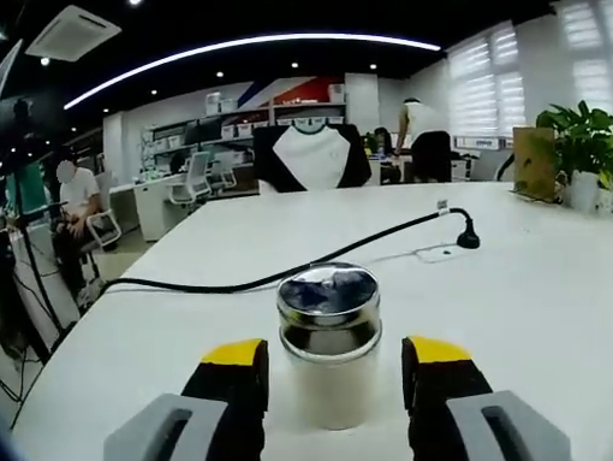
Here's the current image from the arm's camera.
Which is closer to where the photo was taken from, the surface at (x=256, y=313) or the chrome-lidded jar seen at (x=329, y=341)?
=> The chrome-lidded jar seen at (x=329, y=341).
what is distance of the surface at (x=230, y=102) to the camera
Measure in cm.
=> 440.8cm.
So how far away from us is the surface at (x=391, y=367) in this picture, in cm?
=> 14.9cm.
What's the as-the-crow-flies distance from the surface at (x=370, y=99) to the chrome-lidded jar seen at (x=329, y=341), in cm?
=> 525.9cm.
